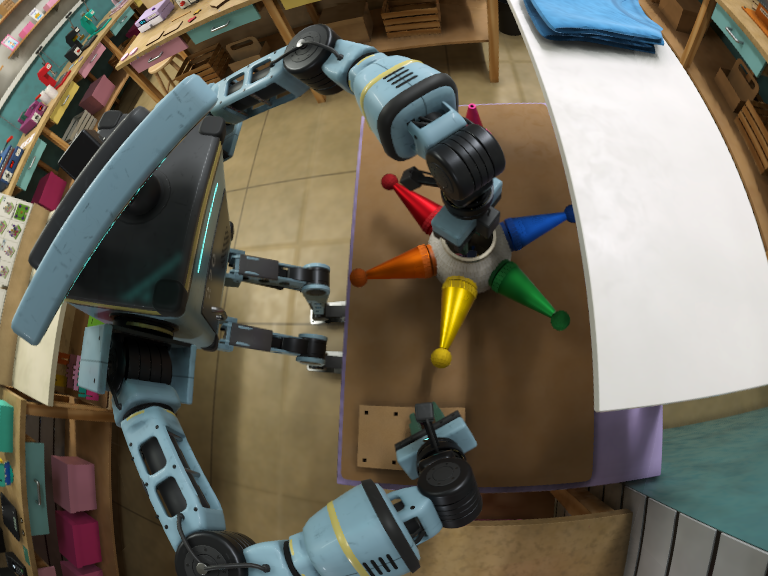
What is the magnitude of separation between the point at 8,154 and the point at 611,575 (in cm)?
378.7

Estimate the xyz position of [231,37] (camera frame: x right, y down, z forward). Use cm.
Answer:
(-109.4, -179.6, 202.2)

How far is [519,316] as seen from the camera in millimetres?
644

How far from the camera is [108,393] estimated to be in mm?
1213

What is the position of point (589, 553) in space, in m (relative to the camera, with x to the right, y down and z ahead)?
(0.357, 0.462, 0.443)

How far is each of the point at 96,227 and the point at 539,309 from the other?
0.59 m

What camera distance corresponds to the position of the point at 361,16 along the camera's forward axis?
1.57 metres

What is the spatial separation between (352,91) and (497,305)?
17.67 inches

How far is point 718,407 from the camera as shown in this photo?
106.6 cm

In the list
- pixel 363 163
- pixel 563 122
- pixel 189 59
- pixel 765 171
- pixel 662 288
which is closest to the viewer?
pixel 662 288

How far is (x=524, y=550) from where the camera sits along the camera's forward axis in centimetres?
47.6

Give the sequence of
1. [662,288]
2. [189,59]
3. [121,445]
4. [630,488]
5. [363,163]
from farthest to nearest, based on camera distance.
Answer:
[189,59], [121,445], [363,163], [630,488], [662,288]

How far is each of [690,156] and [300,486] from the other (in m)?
1.67

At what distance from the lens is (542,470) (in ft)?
1.80

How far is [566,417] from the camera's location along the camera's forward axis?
0.57 metres

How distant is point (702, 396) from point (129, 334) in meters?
0.74

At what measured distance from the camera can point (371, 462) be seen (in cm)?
60.9

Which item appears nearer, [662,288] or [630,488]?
[662,288]

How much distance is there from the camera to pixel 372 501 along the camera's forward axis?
13.88 inches

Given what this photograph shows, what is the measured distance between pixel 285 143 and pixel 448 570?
2.16 meters

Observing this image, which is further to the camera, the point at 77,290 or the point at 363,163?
the point at 363,163

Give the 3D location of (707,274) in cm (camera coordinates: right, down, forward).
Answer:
(35.1, -1.5, 28.5)

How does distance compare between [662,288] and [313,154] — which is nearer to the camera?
[662,288]
